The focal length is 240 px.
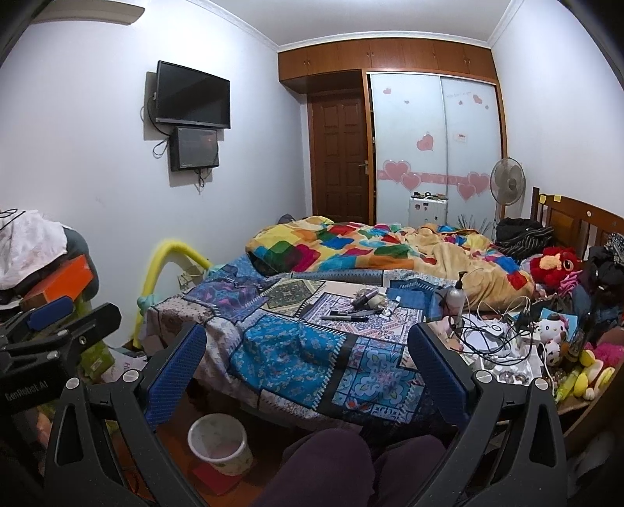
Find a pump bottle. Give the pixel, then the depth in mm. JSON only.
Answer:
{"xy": [454, 298], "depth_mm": 670}

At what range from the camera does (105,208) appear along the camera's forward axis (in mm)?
902

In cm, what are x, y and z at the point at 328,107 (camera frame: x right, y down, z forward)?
(32.3, -203.1, 278.0)

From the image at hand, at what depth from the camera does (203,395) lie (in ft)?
2.880

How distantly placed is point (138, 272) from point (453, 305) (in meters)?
1.515

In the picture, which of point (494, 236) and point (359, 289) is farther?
point (494, 236)

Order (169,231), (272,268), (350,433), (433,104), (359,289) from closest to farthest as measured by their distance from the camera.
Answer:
(350,433)
(359,289)
(272,268)
(169,231)
(433,104)

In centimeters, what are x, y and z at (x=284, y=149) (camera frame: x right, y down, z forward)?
(-23.3, -128.5, 265.2)

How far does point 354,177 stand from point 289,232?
6.930ft

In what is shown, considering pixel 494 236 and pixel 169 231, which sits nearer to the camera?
pixel 169 231

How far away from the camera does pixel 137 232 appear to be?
3.658ft

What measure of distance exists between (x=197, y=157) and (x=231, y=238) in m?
0.751

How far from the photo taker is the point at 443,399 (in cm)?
7.5

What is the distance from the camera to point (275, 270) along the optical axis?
3.703 feet

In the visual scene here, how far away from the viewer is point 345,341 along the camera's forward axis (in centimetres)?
55.3

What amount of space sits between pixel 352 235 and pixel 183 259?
42.84 inches

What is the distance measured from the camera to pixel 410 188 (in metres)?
2.229

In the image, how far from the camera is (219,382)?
22.37 inches
